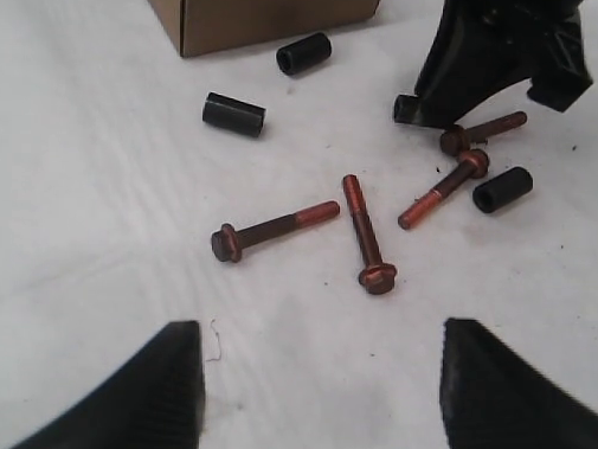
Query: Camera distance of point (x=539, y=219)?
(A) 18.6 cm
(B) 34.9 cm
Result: (B)
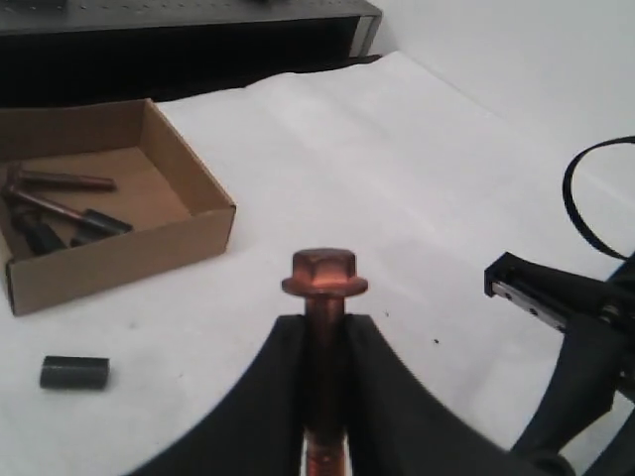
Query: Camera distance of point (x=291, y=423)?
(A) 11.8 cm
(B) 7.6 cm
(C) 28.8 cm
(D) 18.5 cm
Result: (B)
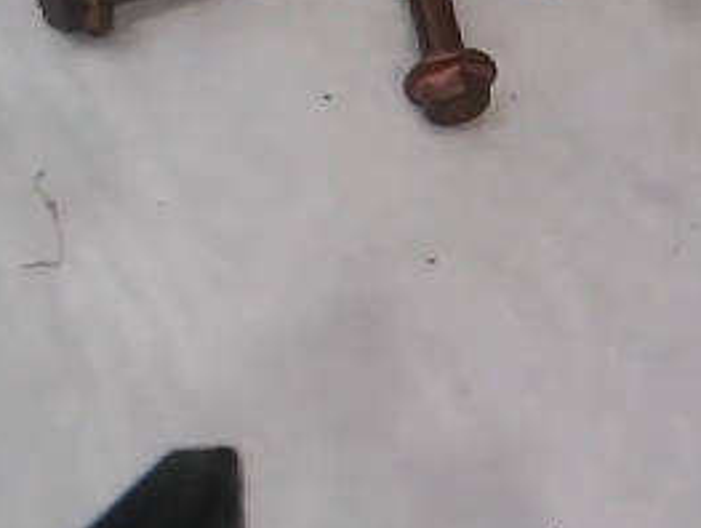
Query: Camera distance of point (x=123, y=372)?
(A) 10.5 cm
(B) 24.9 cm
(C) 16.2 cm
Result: (B)
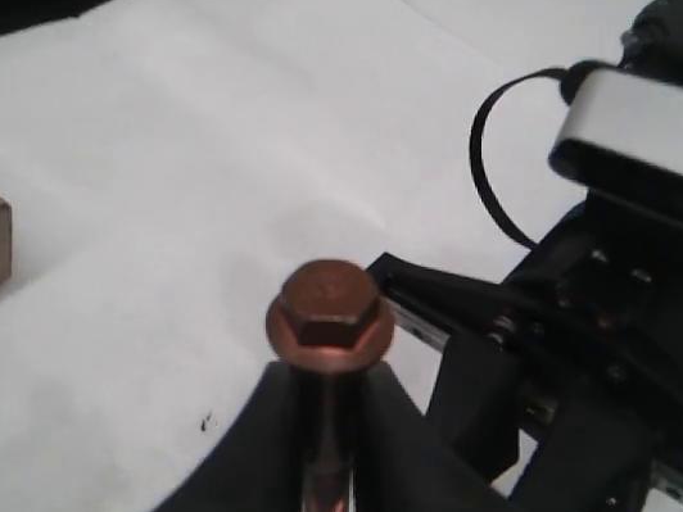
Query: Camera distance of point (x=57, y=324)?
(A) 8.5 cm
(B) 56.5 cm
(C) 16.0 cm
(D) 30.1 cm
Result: (D)
